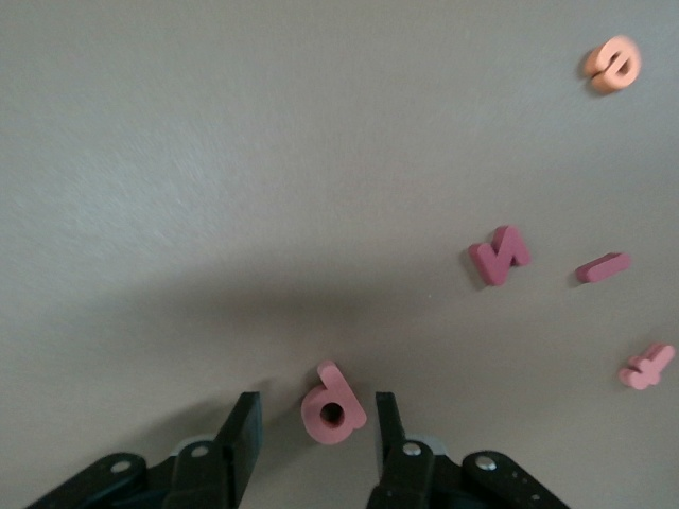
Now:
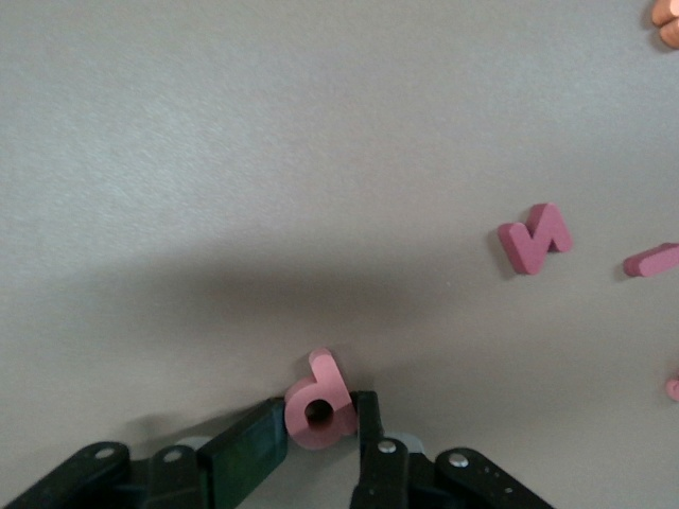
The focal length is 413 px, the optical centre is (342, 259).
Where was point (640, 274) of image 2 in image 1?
[589, 280]
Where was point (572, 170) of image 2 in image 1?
[528, 196]
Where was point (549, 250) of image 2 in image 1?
[511, 265]
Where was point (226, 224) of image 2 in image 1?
[244, 256]
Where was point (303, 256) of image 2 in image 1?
[309, 279]
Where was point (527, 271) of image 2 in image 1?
[495, 283]
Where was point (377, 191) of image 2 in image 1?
[367, 222]
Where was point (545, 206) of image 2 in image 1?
[507, 228]
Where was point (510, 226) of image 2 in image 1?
[478, 246]
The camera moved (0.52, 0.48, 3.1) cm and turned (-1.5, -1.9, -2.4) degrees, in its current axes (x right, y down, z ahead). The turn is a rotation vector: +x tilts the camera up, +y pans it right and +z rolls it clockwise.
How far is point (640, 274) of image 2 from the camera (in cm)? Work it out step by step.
Same point in image 1: (589, 280)
Lens distortion: small
With the camera's turn undone = (589, 280) rotated by (1.5, 1.9, 2.4) degrees = (607, 280)
Shift in x = 607 - 640 = -33 px
Pixels from centre = 607 - 342 = 265 px
Depth = (focal length * move right - pixels from centre * move ahead) / shift = (413 * 0.52 - 265 * 3.1) / (-33) = (214.76 - 821.5) / (-33) = -606.74 / (-33) = 18.4 cm
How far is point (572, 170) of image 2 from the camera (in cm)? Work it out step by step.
Same point in image 1: (528, 196)
Lens distortion: small
With the camera's turn undone = (528, 196) rotated by (1.5, 1.9, 2.4) degrees = (548, 192)
Shift in x = 548 - 572 = -24 px
Pixels from centre = 548 - 342 = 206 px
Depth = (focal length * move right - pixels from centre * move ahead) / shift = (413 * 0.52 - 206 * 3.1) / (-24) = (214.76 - 638.6) / (-24) = -423.84 / (-24) = 17.7 cm
